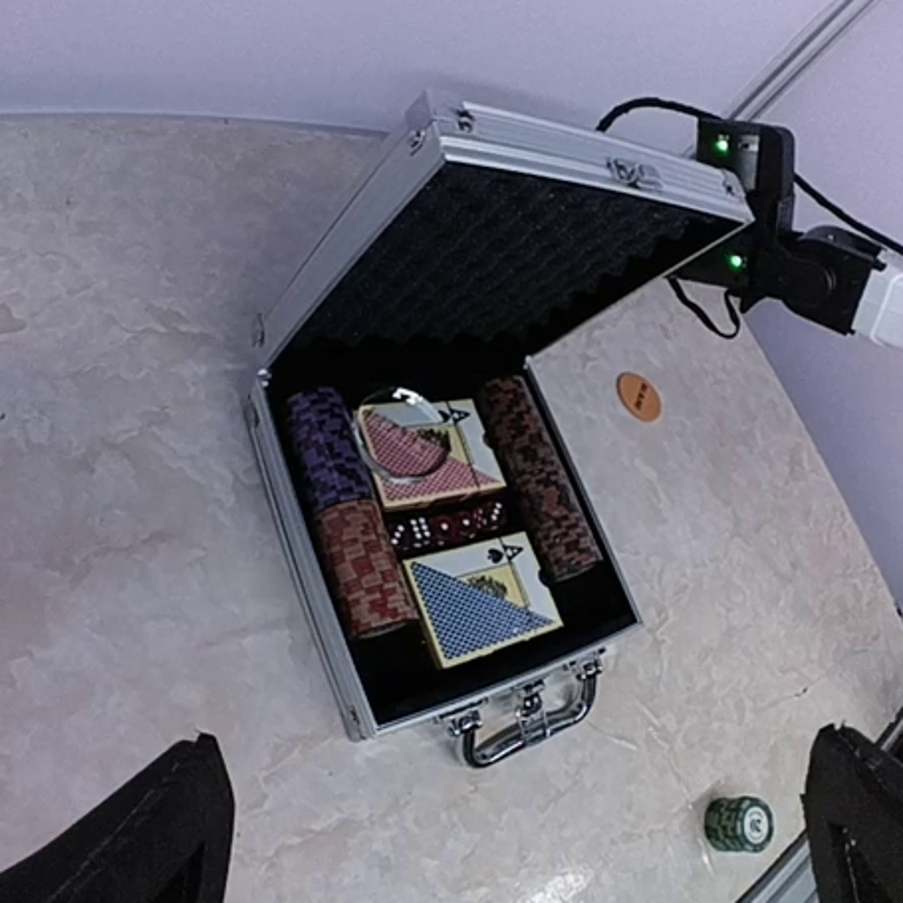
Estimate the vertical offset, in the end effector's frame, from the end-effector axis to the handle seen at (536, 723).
down: 235 millimeters
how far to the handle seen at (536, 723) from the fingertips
318 millimeters
